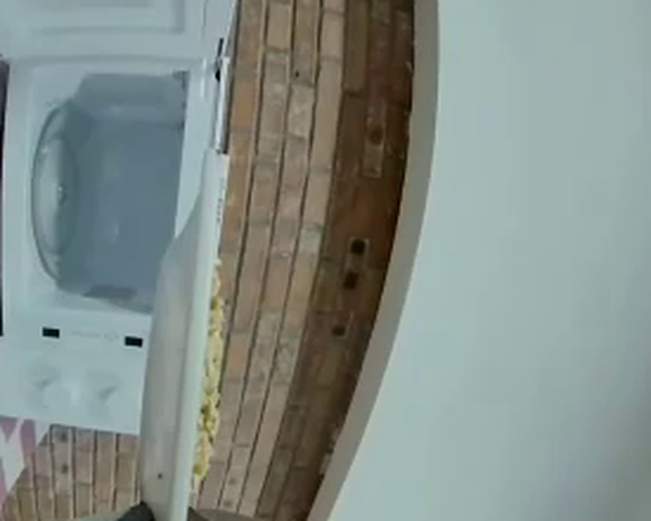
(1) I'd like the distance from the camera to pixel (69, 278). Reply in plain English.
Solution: Approximately 425 mm.
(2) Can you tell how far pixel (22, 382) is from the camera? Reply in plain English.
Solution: It's roughly 276 mm from the lens.
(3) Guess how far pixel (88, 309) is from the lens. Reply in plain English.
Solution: Roughly 339 mm from the viewpoint.
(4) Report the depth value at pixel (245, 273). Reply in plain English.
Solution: Looks like 761 mm.
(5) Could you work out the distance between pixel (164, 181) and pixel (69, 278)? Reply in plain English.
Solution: The distance is about 233 mm.
